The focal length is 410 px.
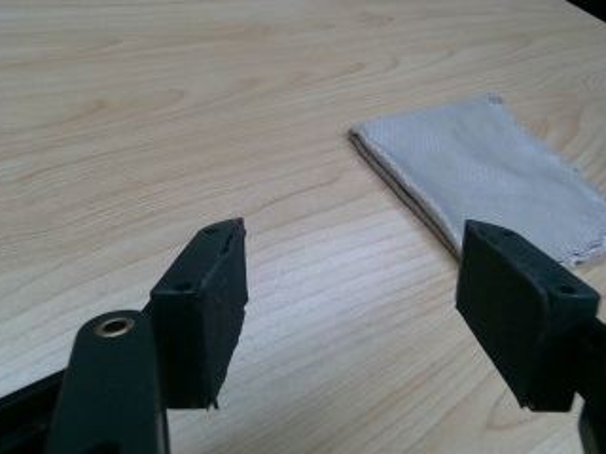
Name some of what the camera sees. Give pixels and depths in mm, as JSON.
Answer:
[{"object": "cloth", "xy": [500, 174], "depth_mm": 238}]

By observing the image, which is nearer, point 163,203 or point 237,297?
point 237,297

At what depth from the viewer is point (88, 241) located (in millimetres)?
165

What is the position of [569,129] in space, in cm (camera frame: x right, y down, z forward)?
(19.3, -7.1, 29.2)

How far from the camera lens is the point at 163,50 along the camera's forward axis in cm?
26.4

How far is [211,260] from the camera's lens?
8.0cm

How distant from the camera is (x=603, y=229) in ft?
0.710

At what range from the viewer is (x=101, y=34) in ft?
0.862

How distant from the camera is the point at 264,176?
0.206 meters

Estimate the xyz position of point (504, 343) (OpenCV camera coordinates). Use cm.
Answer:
(4.0, 2.3, 8.0)

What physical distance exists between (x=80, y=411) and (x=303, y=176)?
0.170m

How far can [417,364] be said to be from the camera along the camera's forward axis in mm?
155

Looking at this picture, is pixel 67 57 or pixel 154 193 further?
pixel 67 57

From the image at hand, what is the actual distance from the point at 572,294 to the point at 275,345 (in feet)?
0.346

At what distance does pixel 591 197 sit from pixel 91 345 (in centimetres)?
27.1

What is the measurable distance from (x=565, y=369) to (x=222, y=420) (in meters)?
0.102

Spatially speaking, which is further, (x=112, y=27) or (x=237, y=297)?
(x=112, y=27)

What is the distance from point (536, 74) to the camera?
1.122 feet
